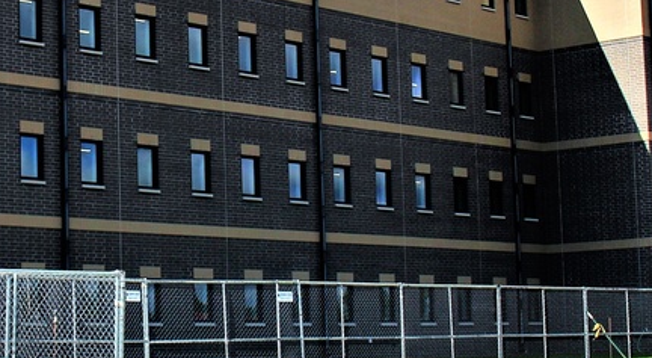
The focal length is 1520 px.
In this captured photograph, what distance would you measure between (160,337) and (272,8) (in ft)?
34.3

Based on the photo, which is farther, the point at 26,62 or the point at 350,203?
the point at 350,203

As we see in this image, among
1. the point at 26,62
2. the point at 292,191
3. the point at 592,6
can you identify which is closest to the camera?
the point at 26,62

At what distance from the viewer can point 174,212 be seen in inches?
1548

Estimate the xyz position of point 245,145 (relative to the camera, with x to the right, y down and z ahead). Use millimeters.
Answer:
(-2203, -906, 41495)

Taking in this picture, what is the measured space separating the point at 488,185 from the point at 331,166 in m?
7.70

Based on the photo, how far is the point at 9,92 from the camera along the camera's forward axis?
3549cm

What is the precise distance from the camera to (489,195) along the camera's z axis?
164 feet

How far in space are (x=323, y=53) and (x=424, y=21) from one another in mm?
4950

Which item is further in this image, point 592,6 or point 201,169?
point 592,6

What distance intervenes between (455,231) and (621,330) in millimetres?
6087

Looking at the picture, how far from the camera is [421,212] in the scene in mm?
47236

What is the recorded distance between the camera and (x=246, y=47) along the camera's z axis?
42.1m

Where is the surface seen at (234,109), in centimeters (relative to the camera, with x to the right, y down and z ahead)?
(-248, -189, 4136)

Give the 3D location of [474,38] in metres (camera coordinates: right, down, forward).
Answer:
(4.81, -4.56, 49.67)

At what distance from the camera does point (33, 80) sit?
119 ft

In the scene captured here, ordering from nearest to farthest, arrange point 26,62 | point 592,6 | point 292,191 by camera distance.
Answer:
point 26,62 < point 292,191 < point 592,6

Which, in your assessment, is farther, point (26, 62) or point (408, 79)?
point (408, 79)

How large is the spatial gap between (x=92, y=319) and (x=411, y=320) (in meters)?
13.1

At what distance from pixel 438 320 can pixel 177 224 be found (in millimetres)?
11091

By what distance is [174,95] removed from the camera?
1565 inches

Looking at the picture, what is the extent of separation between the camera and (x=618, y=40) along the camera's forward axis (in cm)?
5057

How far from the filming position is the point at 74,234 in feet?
120
